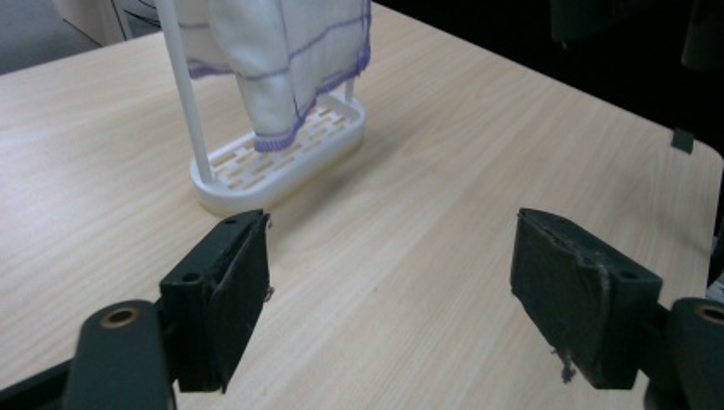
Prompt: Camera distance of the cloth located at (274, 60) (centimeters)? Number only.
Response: 19.5

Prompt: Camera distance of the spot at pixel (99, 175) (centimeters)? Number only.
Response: 28.5

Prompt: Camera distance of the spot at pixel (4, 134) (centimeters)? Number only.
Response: 30.1

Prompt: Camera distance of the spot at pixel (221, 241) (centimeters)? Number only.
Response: 8.1

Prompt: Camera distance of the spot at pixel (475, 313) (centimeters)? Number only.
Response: 24.6

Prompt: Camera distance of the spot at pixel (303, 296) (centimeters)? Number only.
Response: 23.9

